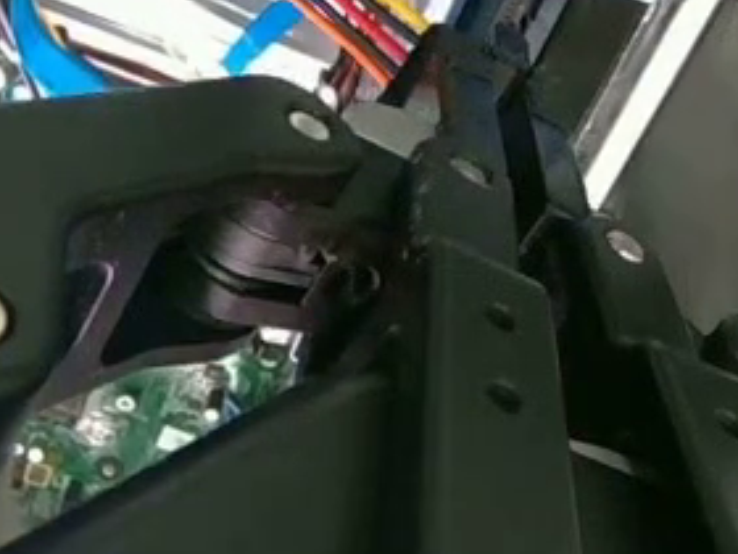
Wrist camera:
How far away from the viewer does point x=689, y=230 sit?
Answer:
28.2 centimeters
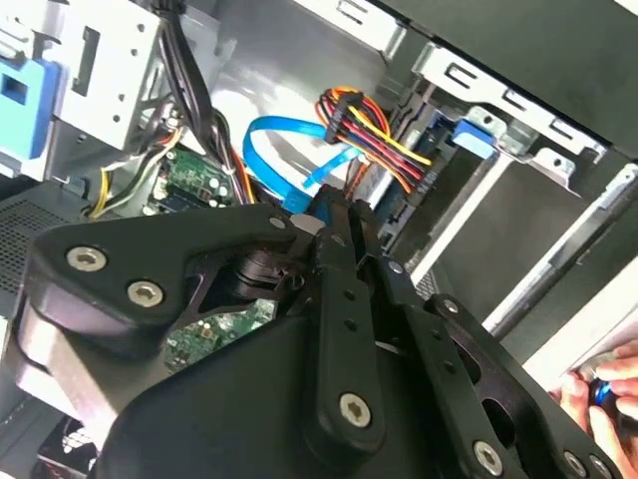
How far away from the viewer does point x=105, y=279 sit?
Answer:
6.7 centimeters
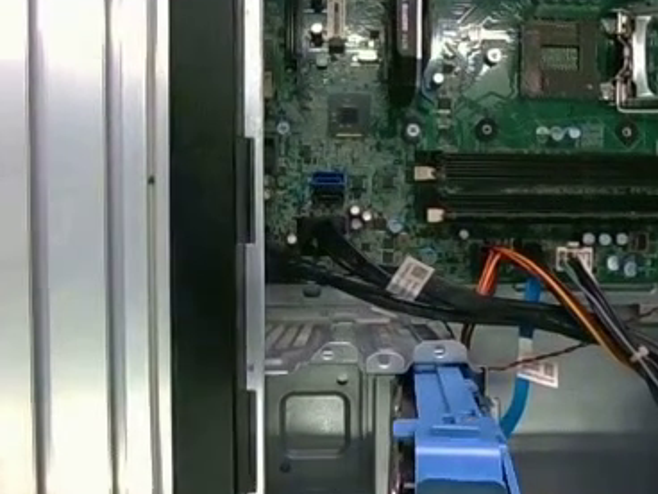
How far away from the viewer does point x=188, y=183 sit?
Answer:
21.2 centimeters
